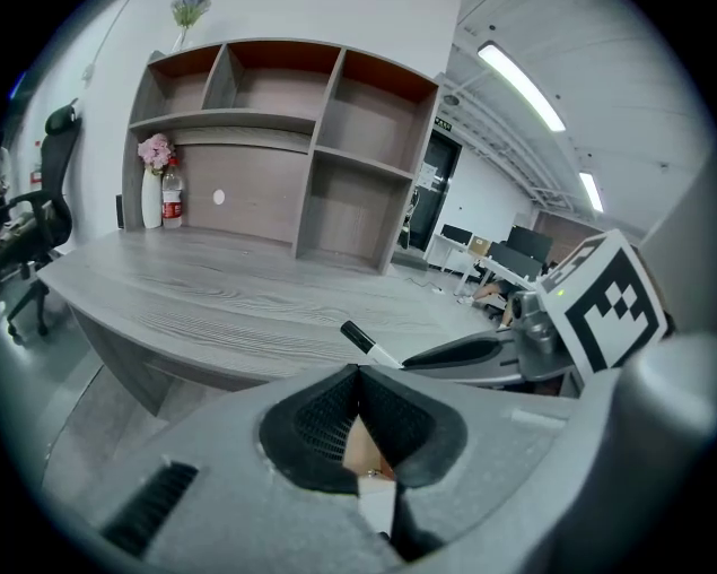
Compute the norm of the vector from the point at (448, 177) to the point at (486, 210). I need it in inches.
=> Roughly 49.0 inches.
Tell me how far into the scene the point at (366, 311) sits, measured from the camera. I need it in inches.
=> 12.1 inches.
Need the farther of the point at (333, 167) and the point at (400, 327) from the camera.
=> Looks like the point at (333, 167).
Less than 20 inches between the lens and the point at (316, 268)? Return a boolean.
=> True
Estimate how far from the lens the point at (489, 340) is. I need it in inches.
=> Its depth is about 5.0 inches.
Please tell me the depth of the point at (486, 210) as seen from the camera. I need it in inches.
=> It's roughly 125.9 inches from the lens.
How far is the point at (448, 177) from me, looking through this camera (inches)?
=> Depth: 113.3 inches.
